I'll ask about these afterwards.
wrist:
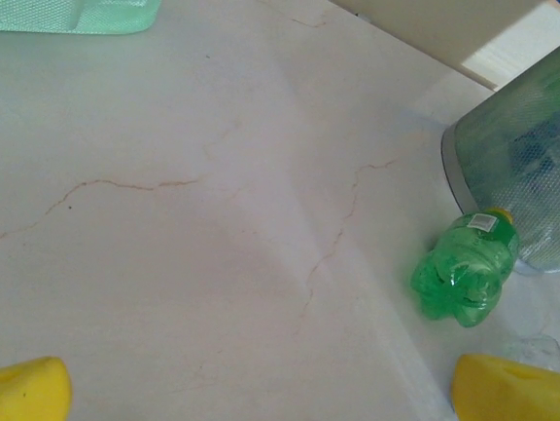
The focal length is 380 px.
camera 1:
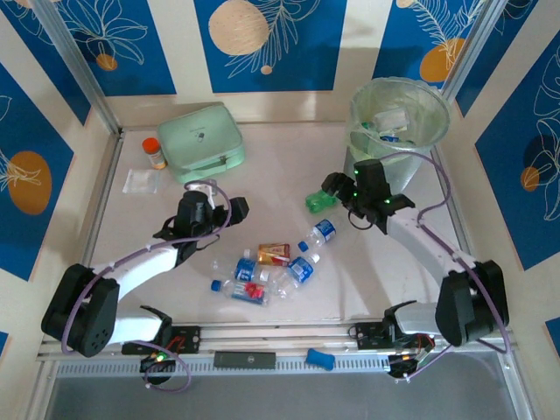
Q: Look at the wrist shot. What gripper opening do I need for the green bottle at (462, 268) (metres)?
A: Approximately 0.060 meters
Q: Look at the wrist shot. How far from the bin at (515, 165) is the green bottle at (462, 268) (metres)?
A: Approximately 0.171 meters
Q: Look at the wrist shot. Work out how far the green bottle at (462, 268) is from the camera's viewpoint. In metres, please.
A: Approximately 0.281 meters
